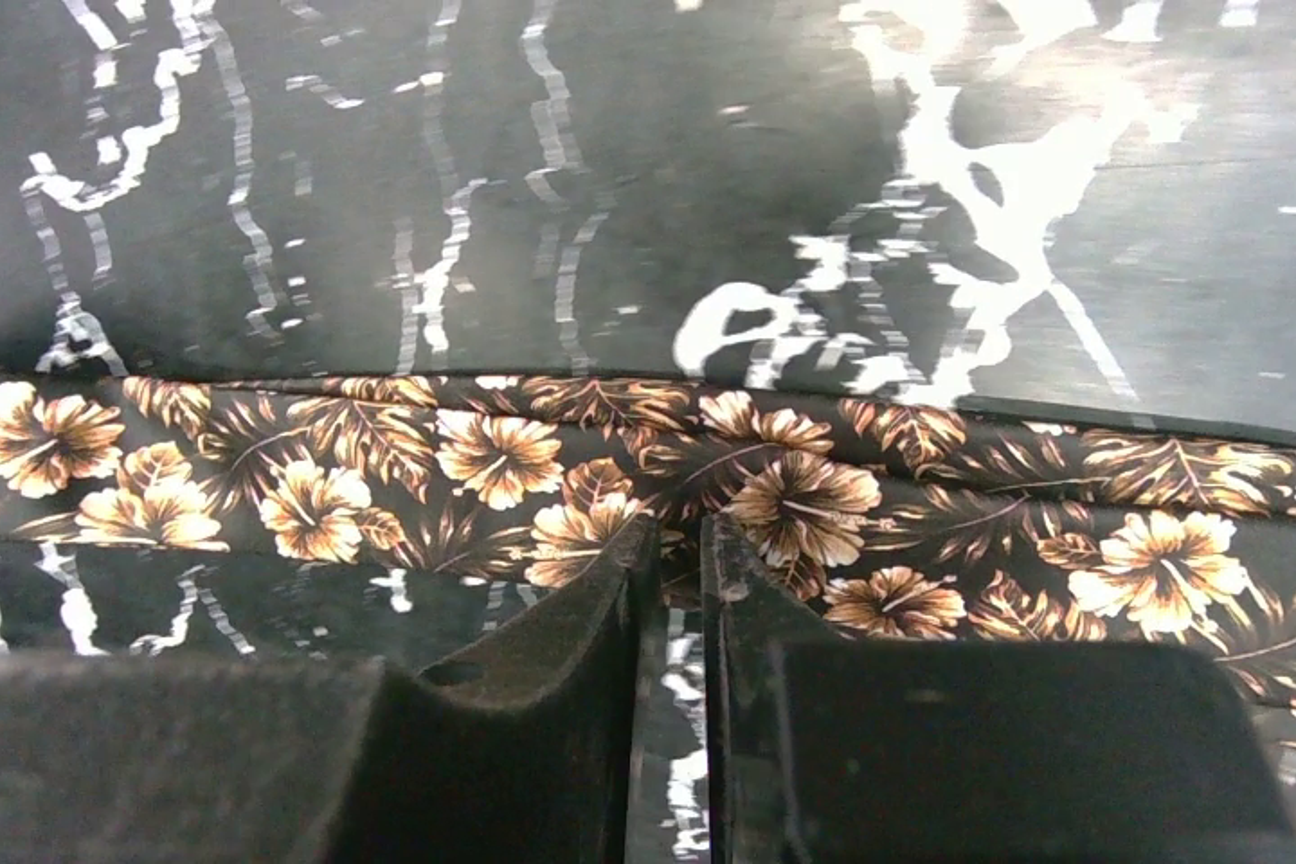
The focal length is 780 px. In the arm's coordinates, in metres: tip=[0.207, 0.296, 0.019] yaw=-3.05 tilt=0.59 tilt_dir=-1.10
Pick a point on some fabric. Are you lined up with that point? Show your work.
Fabric: at (953, 526)
Going straight down, the gripper lands at: (679, 527)
Offset right in the image ≈ 0.051 m
Offset up in the image ≈ 0.005 m
Image right, in the arm's axes = (cos(yaw), sin(yaw)) = (cos(-3.05), sin(-3.05)) = (-0.996, -0.091)
Image up, in the arm's axes = (-sin(yaw), cos(yaw)) = (0.091, -0.996)
Move = offset right × image right + offset up × image up = 0.051 × (-0.996, -0.091) + 0.005 × (0.091, -0.996) = (-0.050, -0.010) m
Target = tip + move = (0.207, 0.296) + (-0.050, -0.010) = (0.157, 0.286) m
Distance to move = √((-0.050)² + (-0.010)²) = 0.051 m
Lined up (within 0.02 m)? 0.051 ≥ 0.02, so no
